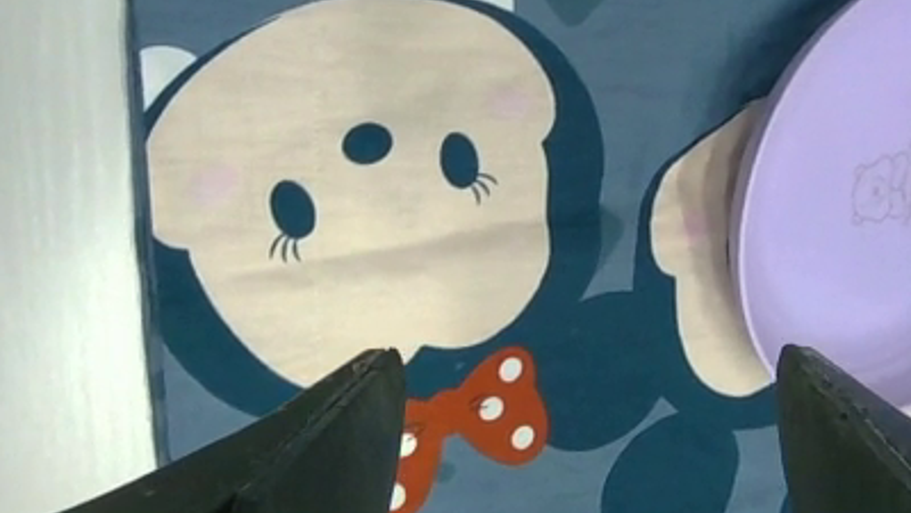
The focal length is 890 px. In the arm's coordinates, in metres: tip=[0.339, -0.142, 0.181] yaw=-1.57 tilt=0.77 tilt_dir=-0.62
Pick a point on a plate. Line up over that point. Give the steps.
Plate: pixel (905, 176)
Where the gripper would land: (346, 202)
Offset right in the image ≈ 0.248 m
Offset up in the image ≈ -0.015 m (measured parallel to the ground, though from here the point appears above the landing spot)
Image right, in the arm's axes = (cos(yaw), sin(yaw)) = (cos(-1.57), sin(-1.57)) = (0.001, -1.000)
Image up, in the arm's axes = (-sin(yaw), cos(yaw)) = (1.000, 0.001)
Move = offset right × image right + offset up × image up = 0.248 × (0.001, -1.000) + (-0.015) × (1.000, 0.001) = (-0.015, -0.248) m
New position = tip + move = (0.339, -0.142) + (-0.015, -0.248) = (0.324, -0.390) m
Distance to move = √((-0.015)² + (-0.248)²) = 0.248 m
Already lined up (within 0.02 m)? 0.248 ≥ 0.02, so no
